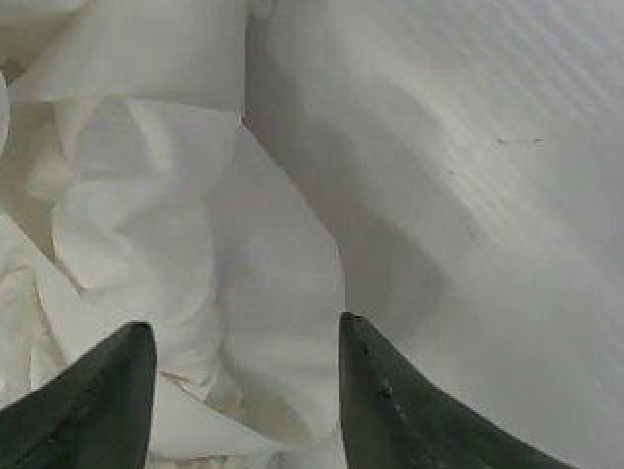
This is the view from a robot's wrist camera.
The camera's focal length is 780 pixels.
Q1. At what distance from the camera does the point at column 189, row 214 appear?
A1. 21.6cm or so.

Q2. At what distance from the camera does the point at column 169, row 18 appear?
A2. 21.0cm or so.

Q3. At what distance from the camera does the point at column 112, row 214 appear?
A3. 21.2cm or so.

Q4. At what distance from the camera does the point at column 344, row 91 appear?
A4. 23.6cm or so.

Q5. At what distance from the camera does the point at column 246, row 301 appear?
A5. 22.7cm or so.

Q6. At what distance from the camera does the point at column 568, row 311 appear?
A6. 21.1cm or so.

